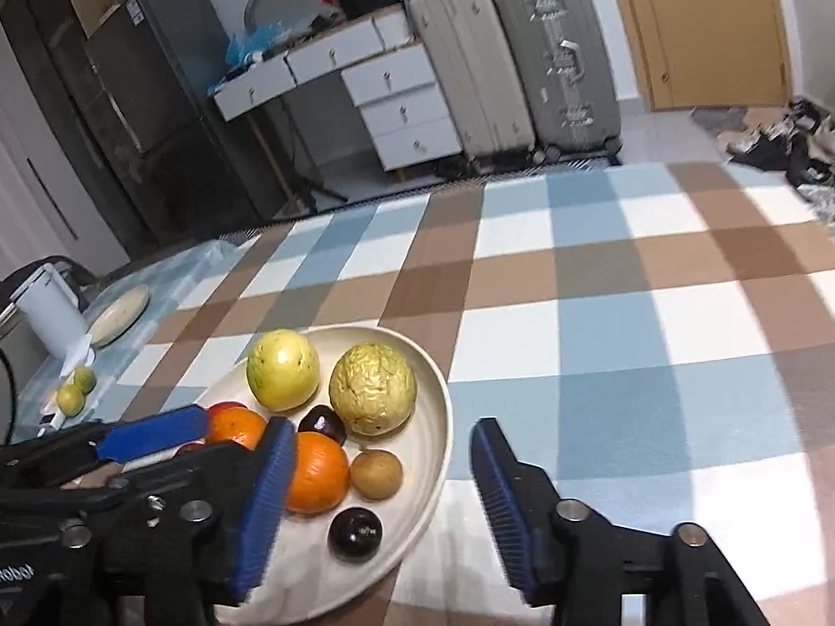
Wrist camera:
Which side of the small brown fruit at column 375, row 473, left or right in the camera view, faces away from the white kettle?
Right
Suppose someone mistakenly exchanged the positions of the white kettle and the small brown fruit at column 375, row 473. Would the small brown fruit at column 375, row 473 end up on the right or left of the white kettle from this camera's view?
Left
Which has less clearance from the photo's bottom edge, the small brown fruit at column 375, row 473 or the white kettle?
The small brown fruit
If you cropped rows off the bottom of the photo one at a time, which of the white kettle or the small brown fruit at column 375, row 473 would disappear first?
The small brown fruit
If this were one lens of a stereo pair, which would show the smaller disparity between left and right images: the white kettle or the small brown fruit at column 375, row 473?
The white kettle
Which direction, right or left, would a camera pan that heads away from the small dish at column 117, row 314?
Right
